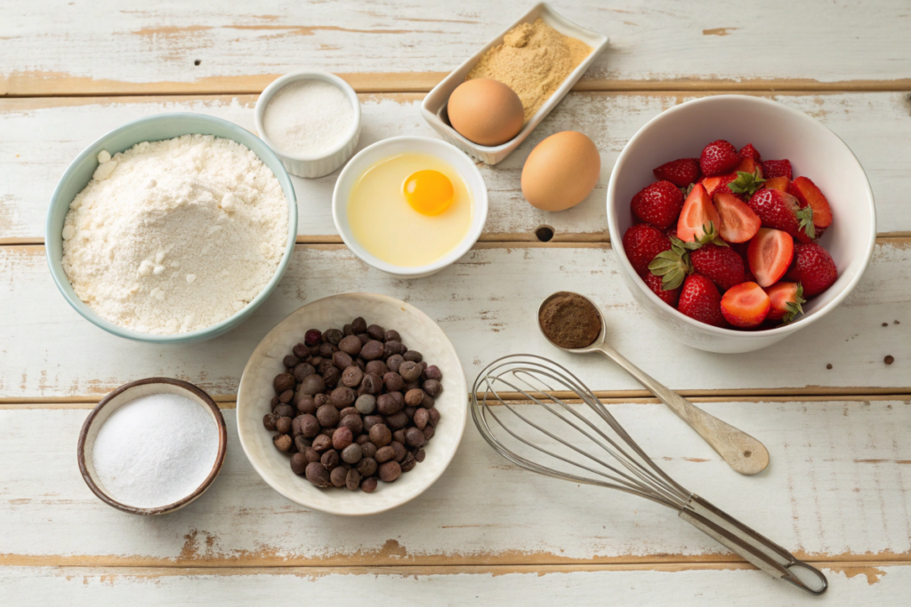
Give the depth of the white ceramic bowl at x=769, y=144 relative to the camera. Give it in meters. Round it. Digits only.
0.50

Depth of point x=835, y=437 from the viewer? Give it in meters. Round it. Digits only.
0.52

Next, the distance between the dark wooden bowl at x=124, y=400 and the teal rimmed bowl at x=123, y=144. Give it in meters. Round it. Digits only.
0.17

Looking at this photo, what's the depth of point x=17, y=366? Give it in meters. Round it. Digits only.
0.52

What's the as-the-crow-flies distance from the small white ramekin at x=391, y=151 to the metal measuring spoon at x=685, y=410? Give it in meters. Round it. Digits only.
0.27

